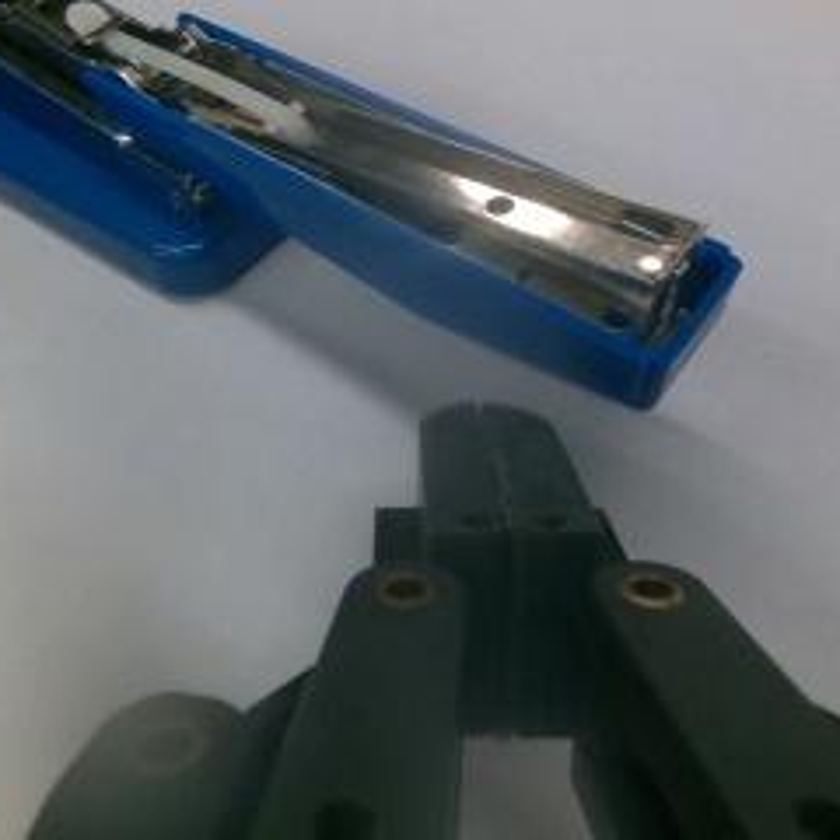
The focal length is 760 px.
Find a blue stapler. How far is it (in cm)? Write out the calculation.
Position in the image: (173, 141)
Edge pixels: (174, 291), (271, 51)
Size in pixels = sqrt((271 - 174)^2 + (291 - 51)^2) = 259 px
Real size: about 4.7 cm
Depth = focal length * real size / size in pixels = 760 * 4.7 / 259 = 13.8 cm
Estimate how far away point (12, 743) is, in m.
0.105
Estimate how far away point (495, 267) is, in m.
0.107
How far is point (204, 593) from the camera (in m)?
0.116
